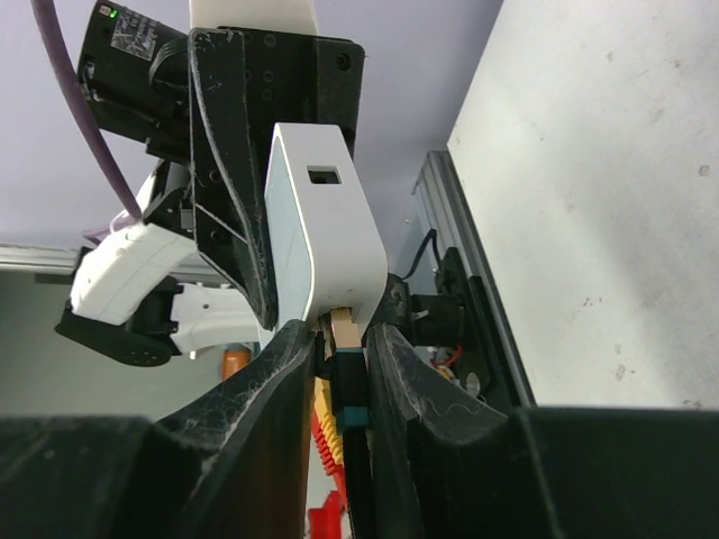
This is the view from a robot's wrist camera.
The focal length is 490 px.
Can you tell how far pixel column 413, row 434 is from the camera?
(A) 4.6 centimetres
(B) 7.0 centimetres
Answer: B
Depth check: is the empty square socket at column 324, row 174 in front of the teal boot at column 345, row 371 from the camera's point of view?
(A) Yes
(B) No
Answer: B
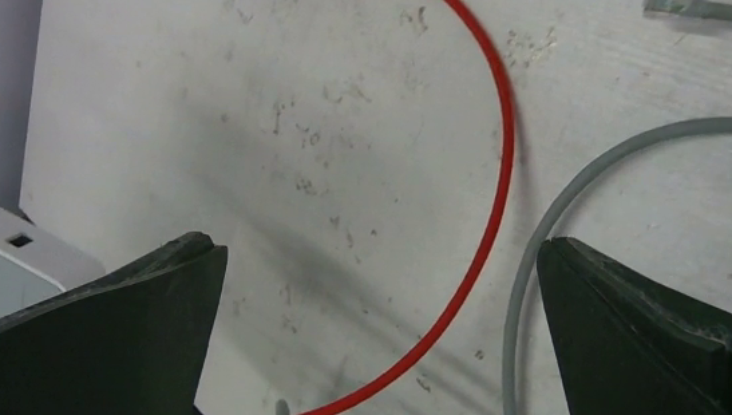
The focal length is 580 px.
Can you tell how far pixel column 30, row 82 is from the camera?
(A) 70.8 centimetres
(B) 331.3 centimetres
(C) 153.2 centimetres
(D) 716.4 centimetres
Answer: A
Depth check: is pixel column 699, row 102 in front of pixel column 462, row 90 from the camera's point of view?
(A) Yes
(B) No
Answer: A
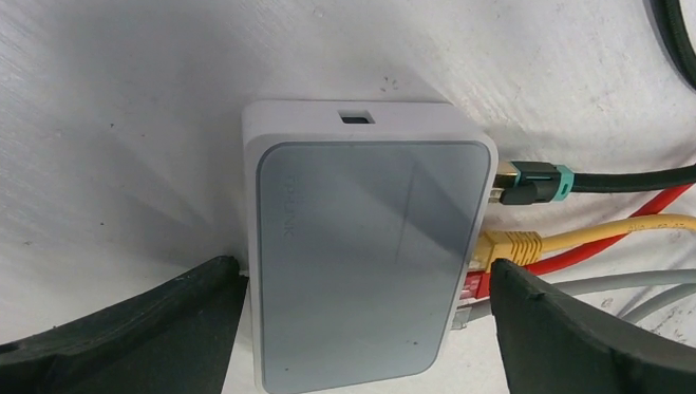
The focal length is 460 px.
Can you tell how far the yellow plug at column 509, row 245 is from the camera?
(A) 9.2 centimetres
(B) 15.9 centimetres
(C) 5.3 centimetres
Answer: B
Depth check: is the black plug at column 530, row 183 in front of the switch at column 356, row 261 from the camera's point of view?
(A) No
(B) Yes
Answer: A
